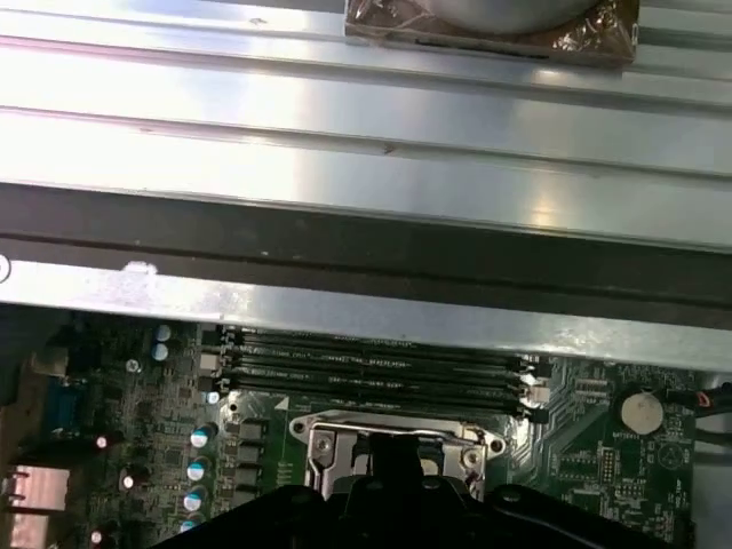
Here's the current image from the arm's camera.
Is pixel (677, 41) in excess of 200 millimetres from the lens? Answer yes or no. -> yes
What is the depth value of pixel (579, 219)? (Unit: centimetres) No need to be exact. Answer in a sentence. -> Pixel (579, 219) has a depth from the camera of 25 centimetres.
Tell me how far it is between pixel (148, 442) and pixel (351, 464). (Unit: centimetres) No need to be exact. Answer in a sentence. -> The distance from pixel (148, 442) to pixel (351, 464) is 10 centimetres.
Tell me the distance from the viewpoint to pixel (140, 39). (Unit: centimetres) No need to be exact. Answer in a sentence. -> In camera coordinates, pixel (140, 39) has a depth of 25 centimetres.
